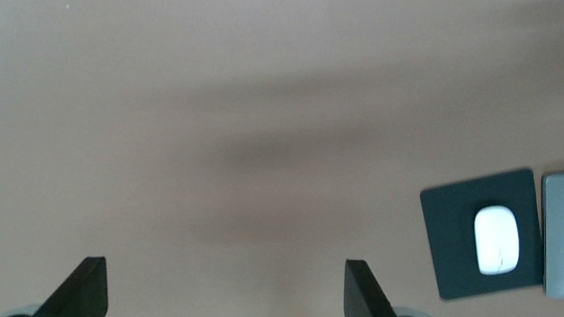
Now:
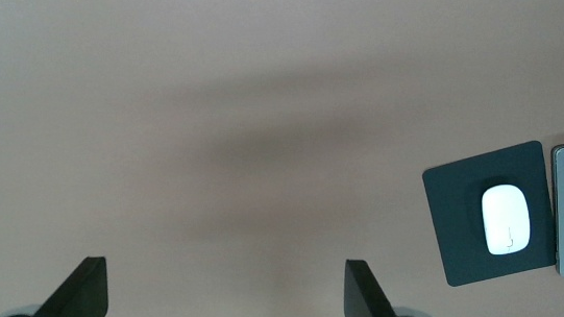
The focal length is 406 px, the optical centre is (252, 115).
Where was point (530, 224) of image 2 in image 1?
[519, 246]
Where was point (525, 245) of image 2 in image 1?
[514, 266]
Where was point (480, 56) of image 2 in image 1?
[477, 87]
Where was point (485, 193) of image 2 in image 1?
[478, 213]
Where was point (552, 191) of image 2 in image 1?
[541, 215]
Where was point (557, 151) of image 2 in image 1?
[547, 179]
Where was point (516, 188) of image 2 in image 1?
[508, 210]
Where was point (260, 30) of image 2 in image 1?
[275, 53]
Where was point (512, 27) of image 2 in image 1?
[508, 62]
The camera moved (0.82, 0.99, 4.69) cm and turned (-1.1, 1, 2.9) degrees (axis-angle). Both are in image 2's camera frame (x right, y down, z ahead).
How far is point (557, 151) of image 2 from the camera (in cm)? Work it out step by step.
Same point in image 1: (547, 179)
Lens distortion: small
Without the rotation = (547, 179) rotated by (1.1, -1, -2.9) degrees = (538, 156)
Shift in x = 538 - 557 = -19 px
Pixels from centre = 538 - 252 = 286 px
Depth = (focal length * move right - pixels from centre * move ahead) / shift = (406 * 0.82 - 286 * 4.69) / (-19) = (332.92 - 1341.34) / (-19) = -1008.42 / (-19) = 53.1 cm
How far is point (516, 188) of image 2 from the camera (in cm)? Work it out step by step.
Same point in image 1: (508, 210)
Lens distortion: small
Without the rotation = (508, 210) rotated by (1.1, -1, -2.9) degrees = (501, 188)
Shift in x = 501 - 516 = -15 px
Pixels from centre = 501 - 252 = 249 px
Depth = (focal length * move right - pixels from centre * move ahead) / shift = (406 * 0.82 - 249 * 4.69) / (-15) = (332.92 - 1167.81) / (-15) = -834.89 / (-15) = 55.7 cm
